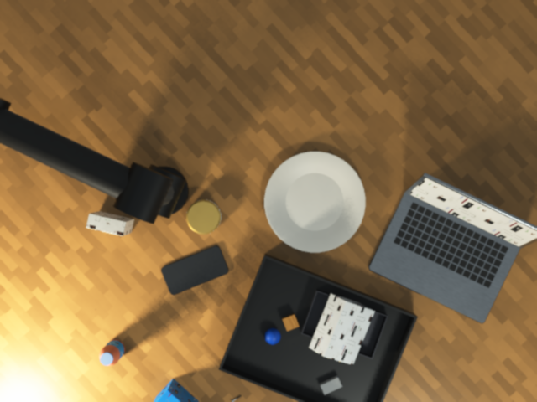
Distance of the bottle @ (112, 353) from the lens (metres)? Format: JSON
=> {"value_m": 2.66}
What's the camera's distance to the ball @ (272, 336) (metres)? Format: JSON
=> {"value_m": 2.75}
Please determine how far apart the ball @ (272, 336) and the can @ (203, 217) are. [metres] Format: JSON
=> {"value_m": 0.34}
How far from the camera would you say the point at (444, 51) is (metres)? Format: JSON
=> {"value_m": 2.78}
